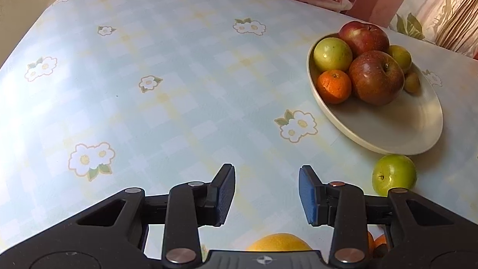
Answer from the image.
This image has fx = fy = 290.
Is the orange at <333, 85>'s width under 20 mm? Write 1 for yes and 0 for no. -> 0
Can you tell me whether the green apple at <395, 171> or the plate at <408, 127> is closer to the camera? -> green apple
